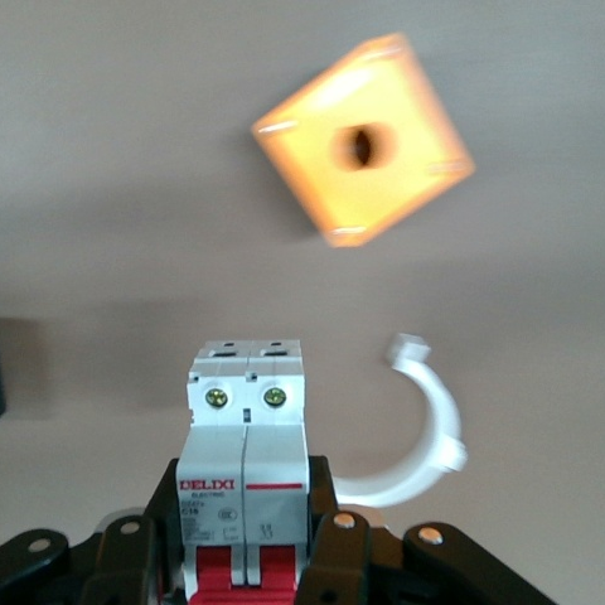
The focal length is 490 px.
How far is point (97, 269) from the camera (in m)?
0.321
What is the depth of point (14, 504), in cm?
38.1
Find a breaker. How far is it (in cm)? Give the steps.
Location: (242, 472)
Edge pixels: (176, 471), (308, 465)
Apparent span = √((308 − 176)² + (471 − 465)²) = 132 px
Physical span ≈ 3.6 cm
Depth = focal length × physical span / apparent span = 490 × 3.6 / 132 = 13.4 cm
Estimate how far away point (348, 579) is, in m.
0.089
